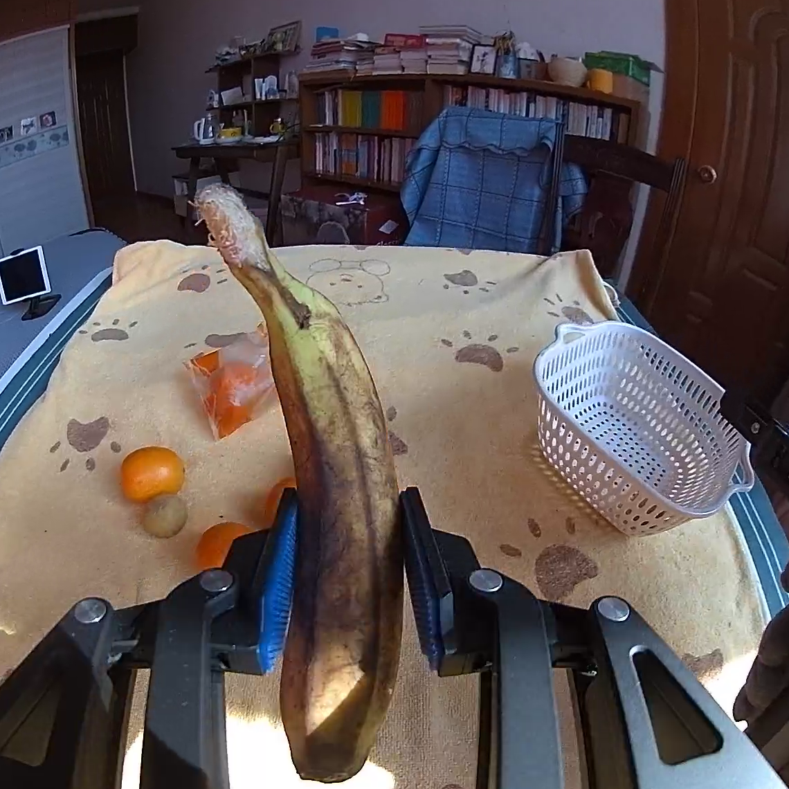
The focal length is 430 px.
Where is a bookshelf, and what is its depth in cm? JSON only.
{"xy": [360, 148], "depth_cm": 182.1}
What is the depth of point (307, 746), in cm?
7.6
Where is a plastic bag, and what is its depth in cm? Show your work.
Position in the image: (233, 379)
Edge pixels: (222, 346), (254, 416)
Apparent size = sqrt((254 - 222)^2 + (416 - 346)^2) = 77 px
Actual size ≈ 5.8 cm
Distance from the camera = focal length * actual size / apparent size = 430 * 5.8 / 77 = 32.4 cm
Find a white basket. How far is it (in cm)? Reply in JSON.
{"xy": [632, 425], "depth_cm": 31.8}
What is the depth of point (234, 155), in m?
2.058
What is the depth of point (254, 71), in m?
2.051
